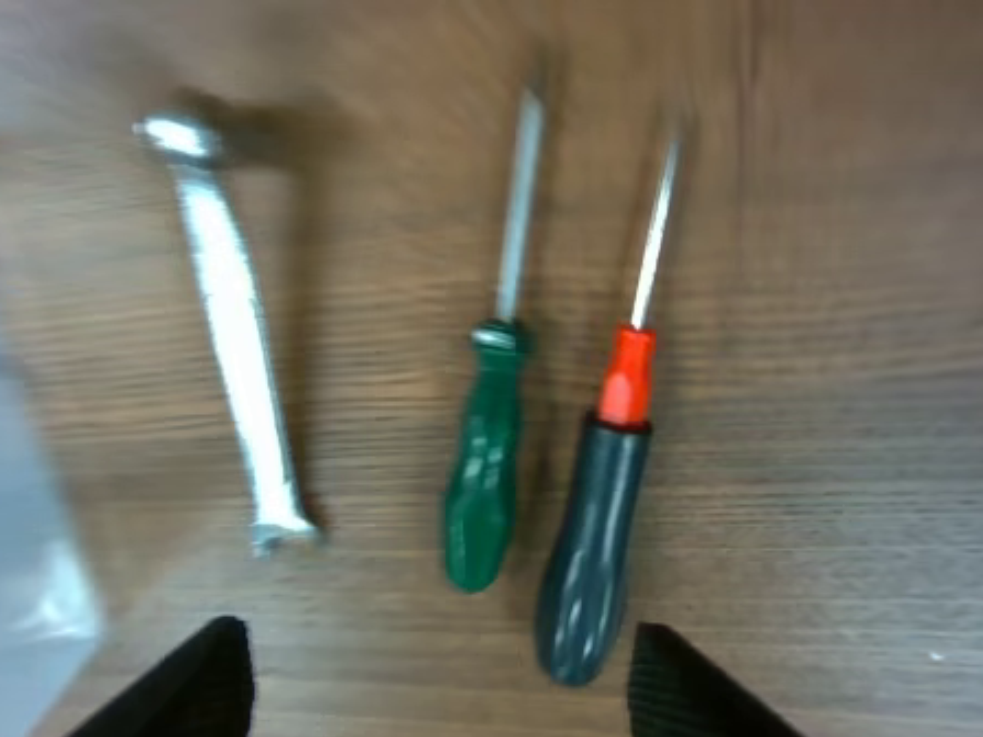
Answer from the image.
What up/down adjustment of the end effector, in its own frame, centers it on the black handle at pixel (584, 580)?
down 48 mm
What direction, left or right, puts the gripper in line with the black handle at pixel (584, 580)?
right
